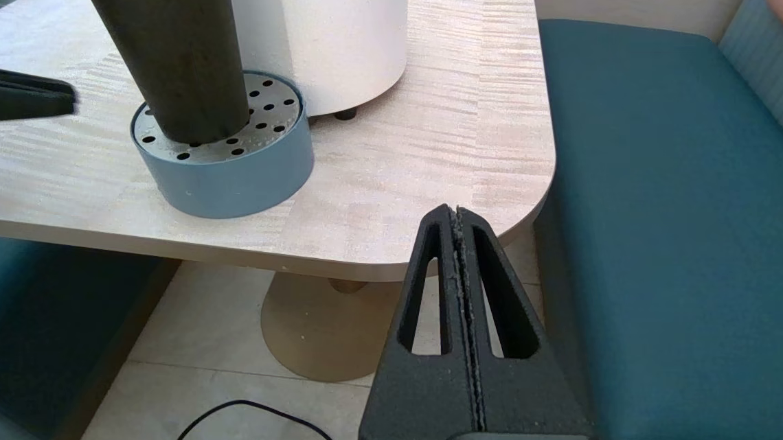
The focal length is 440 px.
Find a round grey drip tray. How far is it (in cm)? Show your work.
Position in the image: (225, 178)
Edge pixels: (151, 173), (308, 124)
Size in pixels = √((308 − 151)² + (173 − 124)²) = 164 px
Actual size ≈ 11.2 cm
Depth = focal length × actual size ÷ size in pixels = 440 × 11.2 ÷ 164 = 30.0 cm
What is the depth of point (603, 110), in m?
0.974
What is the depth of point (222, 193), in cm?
30.1
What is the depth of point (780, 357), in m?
0.598
